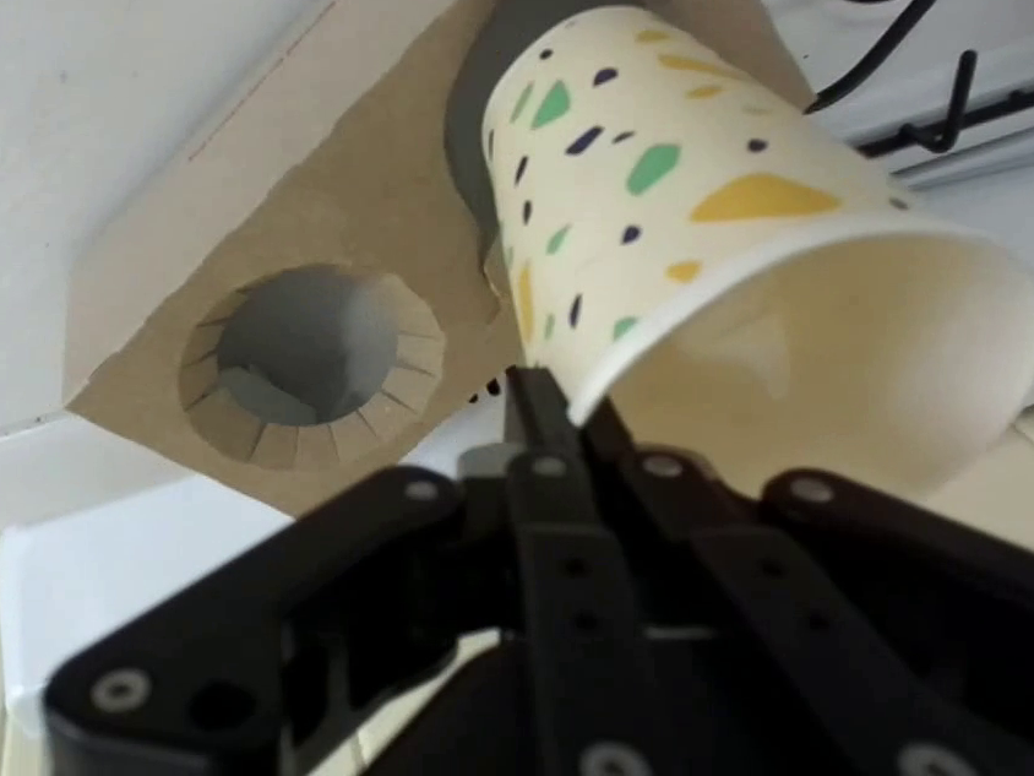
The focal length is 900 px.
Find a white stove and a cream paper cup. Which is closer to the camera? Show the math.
White stove: at (1028, 59), depth ≈ 42.4 cm
Cream paper cup: at (660, 201), depth ≈ 15.7 cm
Compare the depths: 15.7 < 42.4
Closer: cream paper cup
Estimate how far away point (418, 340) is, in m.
0.284
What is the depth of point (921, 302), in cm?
17.9
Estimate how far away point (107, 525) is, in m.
0.406
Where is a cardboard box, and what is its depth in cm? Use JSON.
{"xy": [391, 201], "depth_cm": 24.9}
